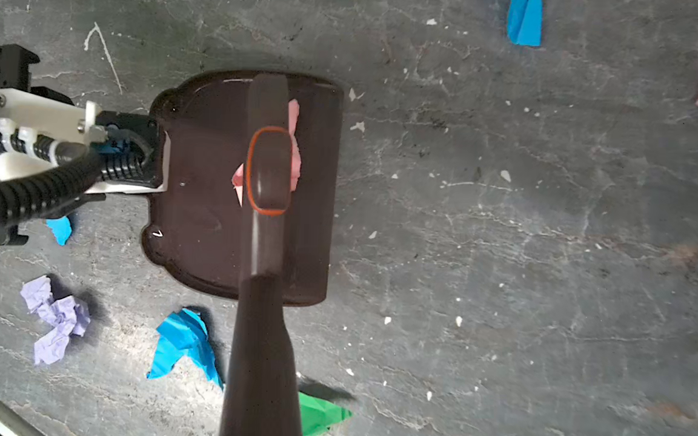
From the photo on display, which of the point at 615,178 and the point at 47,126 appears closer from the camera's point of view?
the point at 47,126

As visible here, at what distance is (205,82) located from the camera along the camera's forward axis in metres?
0.315

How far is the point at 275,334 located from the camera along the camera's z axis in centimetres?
11.6

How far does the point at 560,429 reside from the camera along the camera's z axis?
0.319 m

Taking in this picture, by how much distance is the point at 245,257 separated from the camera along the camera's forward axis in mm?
148

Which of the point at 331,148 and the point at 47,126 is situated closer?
the point at 47,126

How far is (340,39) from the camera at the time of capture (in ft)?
1.114

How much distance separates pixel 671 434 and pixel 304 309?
253 millimetres

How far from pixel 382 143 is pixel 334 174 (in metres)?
0.043

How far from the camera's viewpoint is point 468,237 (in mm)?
328

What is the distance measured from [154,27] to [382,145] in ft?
0.723

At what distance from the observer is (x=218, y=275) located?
31.4 cm

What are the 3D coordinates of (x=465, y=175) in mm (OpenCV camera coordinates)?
(81, -28, 332)

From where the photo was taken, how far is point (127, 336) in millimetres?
316

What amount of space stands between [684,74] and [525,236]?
0.464ft

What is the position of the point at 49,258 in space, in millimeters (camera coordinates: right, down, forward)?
(-271, 34, 319)

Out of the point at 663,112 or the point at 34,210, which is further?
the point at 663,112

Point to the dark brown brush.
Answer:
(259, 353)
